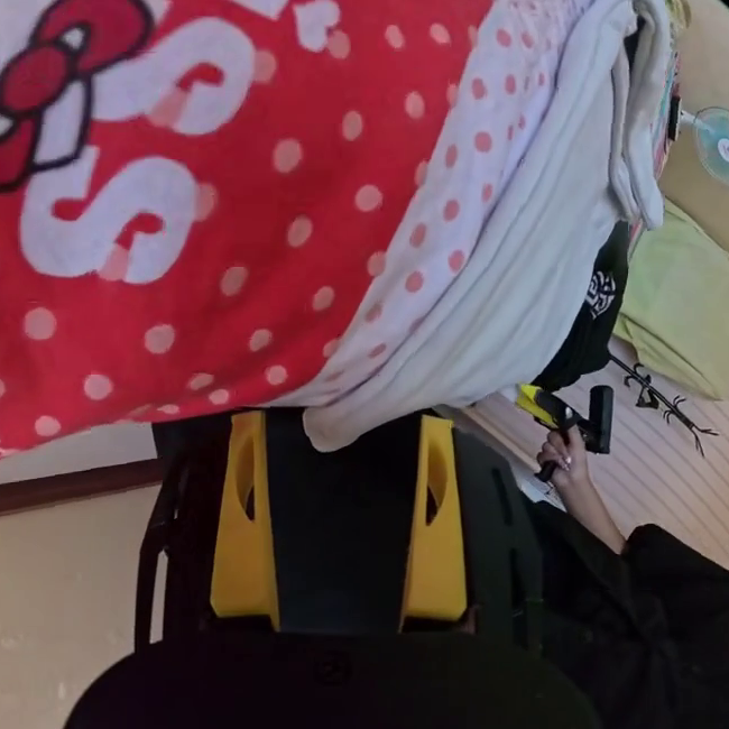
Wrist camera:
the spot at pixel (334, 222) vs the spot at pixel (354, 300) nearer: the spot at pixel (334, 222)
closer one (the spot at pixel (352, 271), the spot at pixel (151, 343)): the spot at pixel (151, 343)
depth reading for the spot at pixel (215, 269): 6.7cm
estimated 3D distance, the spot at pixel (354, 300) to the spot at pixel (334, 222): 2.7cm
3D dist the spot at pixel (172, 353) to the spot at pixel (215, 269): 2.4cm
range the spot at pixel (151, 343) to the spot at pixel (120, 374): 1.2cm
